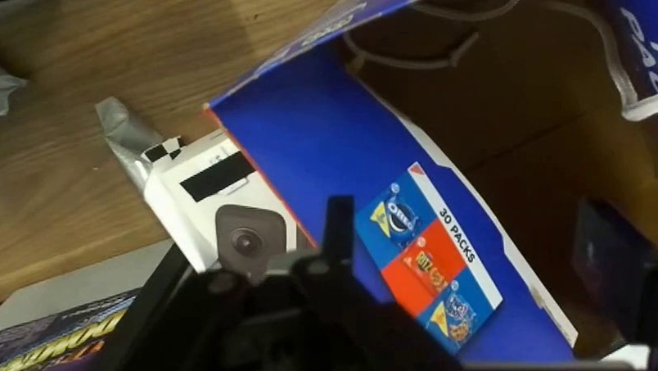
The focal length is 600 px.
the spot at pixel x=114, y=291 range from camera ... 473 millimetres
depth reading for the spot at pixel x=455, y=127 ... 449 millimetres
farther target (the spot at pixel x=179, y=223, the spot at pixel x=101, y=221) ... The spot at pixel x=101, y=221
